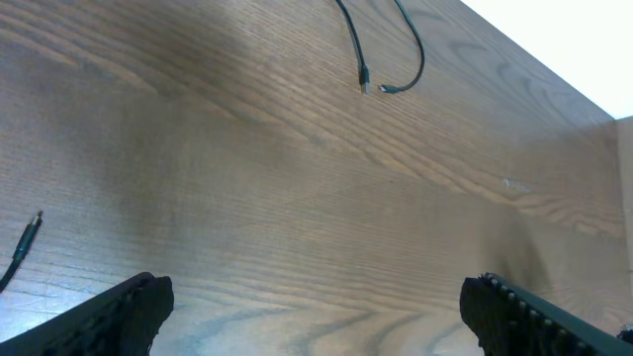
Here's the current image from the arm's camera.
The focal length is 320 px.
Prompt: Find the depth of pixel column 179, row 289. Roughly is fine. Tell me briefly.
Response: Somewhere near 280 mm.

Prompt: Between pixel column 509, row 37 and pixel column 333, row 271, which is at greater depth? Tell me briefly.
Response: Pixel column 509, row 37.

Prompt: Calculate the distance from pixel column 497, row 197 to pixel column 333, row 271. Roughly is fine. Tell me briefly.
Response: It comes to 342 mm.

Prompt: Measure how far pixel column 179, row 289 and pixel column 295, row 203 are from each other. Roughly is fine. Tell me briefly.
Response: Roughly 138 mm in a straight line.

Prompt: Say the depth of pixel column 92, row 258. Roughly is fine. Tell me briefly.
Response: Around 252 mm.

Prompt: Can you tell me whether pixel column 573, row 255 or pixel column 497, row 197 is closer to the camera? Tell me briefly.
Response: Pixel column 497, row 197, by the look of it.

